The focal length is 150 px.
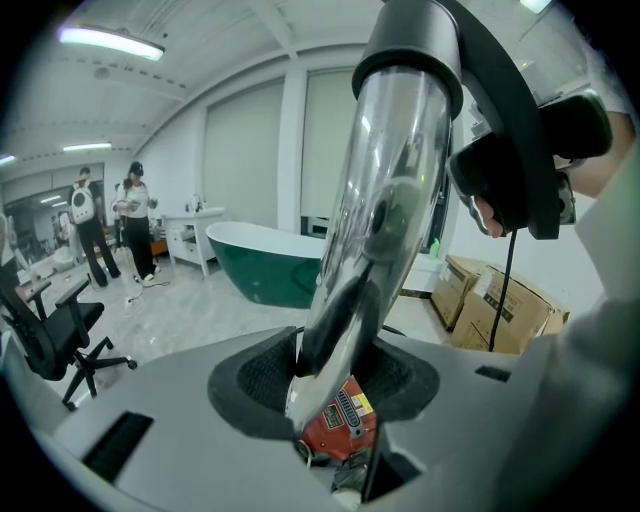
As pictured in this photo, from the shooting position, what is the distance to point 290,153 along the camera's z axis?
4.508ft

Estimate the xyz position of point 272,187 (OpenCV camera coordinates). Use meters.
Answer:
(-0.595, -0.784, 1.666)

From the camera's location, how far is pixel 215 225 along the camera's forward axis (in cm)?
126.1

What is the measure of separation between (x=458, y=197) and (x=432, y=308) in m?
1.126

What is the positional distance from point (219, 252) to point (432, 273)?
1.990 m

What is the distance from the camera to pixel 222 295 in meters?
1.299

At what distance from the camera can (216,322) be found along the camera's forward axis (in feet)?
3.203

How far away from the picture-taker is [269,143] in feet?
4.953

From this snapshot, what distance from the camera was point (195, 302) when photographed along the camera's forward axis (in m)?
1.132

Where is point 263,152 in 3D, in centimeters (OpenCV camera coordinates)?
(-71.2, -121.8, 155.8)

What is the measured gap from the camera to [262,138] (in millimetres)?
1504

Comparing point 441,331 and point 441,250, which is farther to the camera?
point 441,250

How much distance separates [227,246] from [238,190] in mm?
1177

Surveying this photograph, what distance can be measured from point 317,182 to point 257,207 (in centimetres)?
82.1

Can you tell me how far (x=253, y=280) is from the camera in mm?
1111

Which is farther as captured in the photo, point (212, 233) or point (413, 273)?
point (413, 273)

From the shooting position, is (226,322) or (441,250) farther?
(441,250)
